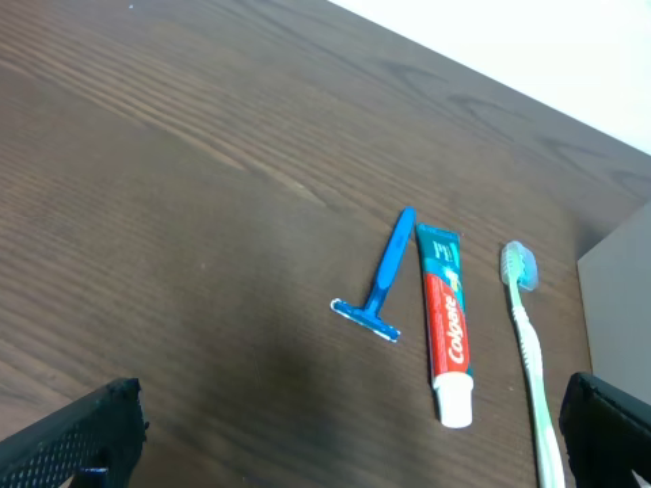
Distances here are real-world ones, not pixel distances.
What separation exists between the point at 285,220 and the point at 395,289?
8.6cm

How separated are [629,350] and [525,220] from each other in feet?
0.475

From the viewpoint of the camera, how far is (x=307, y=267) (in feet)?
0.908

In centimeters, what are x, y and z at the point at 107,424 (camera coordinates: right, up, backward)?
(-4.0, -3.4, -8.3)

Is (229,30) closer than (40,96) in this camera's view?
No

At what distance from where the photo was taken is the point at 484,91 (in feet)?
1.727

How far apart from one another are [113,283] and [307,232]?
12.0 centimetres

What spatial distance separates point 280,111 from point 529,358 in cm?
26.7

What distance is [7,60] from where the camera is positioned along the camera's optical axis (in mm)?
313

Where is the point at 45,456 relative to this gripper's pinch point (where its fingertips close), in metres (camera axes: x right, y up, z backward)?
(-0.045, 0.002, 0.028)

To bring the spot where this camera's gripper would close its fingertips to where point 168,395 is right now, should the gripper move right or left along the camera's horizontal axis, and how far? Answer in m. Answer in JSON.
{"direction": "left", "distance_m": 0.076}

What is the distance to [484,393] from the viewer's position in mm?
258

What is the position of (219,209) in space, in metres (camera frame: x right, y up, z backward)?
(-0.068, 0.022, -0.285)

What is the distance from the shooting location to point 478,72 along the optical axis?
21.83 inches

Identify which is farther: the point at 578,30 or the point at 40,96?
the point at 578,30

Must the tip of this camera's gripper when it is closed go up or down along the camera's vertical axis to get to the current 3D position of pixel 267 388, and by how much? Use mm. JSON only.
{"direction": "down", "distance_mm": 39}

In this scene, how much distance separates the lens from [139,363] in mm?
211

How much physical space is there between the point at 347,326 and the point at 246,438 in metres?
0.085

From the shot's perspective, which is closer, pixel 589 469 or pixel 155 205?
pixel 589 469

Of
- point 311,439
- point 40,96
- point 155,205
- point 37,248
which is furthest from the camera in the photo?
point 40,96

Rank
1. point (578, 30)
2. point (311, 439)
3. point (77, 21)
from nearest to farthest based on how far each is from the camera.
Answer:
point (311, 439)
point (77, 21)
point (578, 30)

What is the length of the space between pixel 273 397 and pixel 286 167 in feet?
0.568

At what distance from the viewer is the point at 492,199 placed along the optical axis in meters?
0.386

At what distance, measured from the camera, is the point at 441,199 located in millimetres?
363

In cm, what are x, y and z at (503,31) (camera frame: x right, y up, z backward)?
(21.6, 25.7, -52.1)

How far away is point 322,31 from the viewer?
1.608 ft

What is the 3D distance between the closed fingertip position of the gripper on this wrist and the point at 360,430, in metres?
0.142
